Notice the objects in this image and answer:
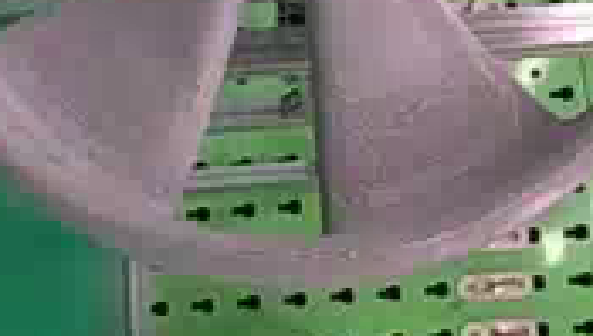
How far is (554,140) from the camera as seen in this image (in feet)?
0.781

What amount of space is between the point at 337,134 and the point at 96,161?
8.1cm

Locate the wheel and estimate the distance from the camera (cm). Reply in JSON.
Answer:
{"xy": [415, 96], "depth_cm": 25.1}

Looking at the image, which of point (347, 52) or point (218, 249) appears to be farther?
point (347, 52)

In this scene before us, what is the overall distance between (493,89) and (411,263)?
0.070 metres

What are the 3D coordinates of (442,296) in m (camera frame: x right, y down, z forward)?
(0.153, 0.136, 0.755)

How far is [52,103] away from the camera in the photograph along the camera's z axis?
9.84 inches

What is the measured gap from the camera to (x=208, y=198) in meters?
0.801

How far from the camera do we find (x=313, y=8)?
0.821 ft

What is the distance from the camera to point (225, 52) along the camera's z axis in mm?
252

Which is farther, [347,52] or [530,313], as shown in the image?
[530,313]

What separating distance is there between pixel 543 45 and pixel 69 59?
23.2 centimetres

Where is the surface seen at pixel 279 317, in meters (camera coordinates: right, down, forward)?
(-0.017, 0.159, 0.767)

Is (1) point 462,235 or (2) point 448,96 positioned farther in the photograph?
(2) point 448,96

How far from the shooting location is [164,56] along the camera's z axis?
24.9 cm

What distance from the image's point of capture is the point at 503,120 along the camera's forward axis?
25.1 cm

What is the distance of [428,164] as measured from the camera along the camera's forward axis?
0.251 meters

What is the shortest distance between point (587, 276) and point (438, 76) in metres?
0.572
